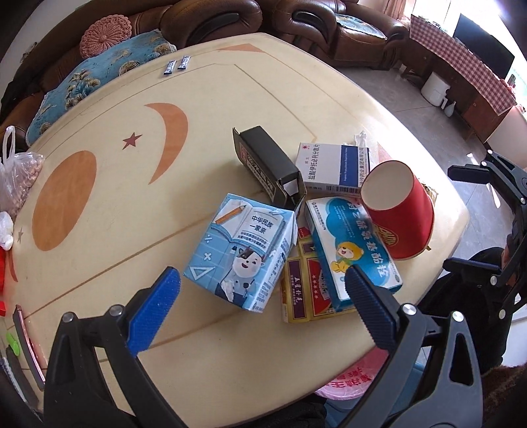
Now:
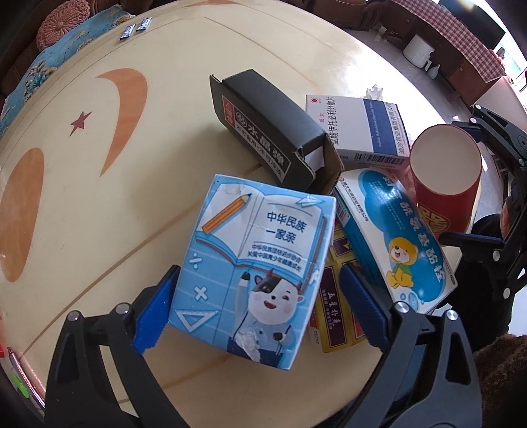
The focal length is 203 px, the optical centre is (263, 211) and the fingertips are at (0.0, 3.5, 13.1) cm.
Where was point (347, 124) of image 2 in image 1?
[324, 164]
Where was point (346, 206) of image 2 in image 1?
[312, 220]
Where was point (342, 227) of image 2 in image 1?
[310, 235]
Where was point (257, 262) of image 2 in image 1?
[242, 241]
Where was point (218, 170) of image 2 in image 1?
[231, 191]
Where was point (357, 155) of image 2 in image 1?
[328, 187]
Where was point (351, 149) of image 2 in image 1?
[322, 182]
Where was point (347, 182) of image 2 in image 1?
[317, 205]
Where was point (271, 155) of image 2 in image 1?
[266, 184]
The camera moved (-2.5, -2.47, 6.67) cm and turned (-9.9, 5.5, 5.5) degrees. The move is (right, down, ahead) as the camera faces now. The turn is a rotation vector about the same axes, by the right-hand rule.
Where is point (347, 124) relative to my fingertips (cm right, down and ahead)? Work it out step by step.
Match in image 1: (324, 164)
Lens distortion: too large to triangulate
Estimated depth ≈ 13.4 cm
Right of the camera ≈ 6.4 cm
Down from the camera ≈ -6.6 cm
Offset = (right, down, depth) − fingertips = (6.4, -6.6, 13.4) − (0.0, 3.5, 13.1) = (6.4, -10.1, 0.3) cm
Between the fingers? no
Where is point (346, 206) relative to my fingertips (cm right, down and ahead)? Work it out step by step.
Match in image 1: (312, 220)
Lens distortion: small
With the camera's turn undone = (312, 220) rotated by (9.9, -5.5, -5.5) degrees = (291, 181)
Parallax in x = 291 − 346 = -55 px
Pixels from centre = 291 − 263 = 28 px
Depth = (focal length × move right − pixels from centre × move ahead) ÷ parallax = (203 × (-2.5) − 28 × 6.67) ÷ (-55) = (-507.5 − 186.76) ÷ (-55) = -694.26 ÷ (-55) = 12.6 cm
Right of the camera ≈ 5.4 cm
Down from the camera ≈ -0.3 cm
Offset = (right, down, depth) − fingertips = (5.4, -0.3, 12.6) − (0.0, 3.5, 13.1) = (5.4, -3.8, -0.5) cm
Between the fingers? no
